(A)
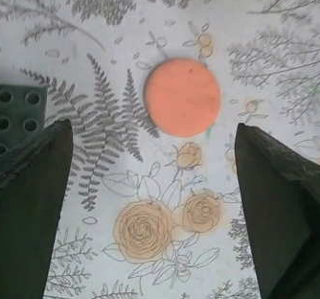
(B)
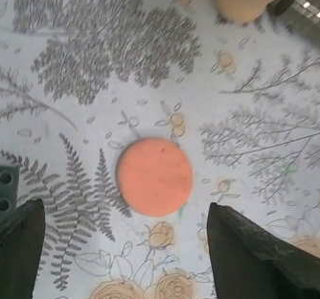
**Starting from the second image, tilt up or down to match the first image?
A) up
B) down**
B)

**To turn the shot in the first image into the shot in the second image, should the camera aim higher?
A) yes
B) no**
A)

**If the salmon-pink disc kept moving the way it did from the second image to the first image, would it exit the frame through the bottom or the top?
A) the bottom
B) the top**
B)

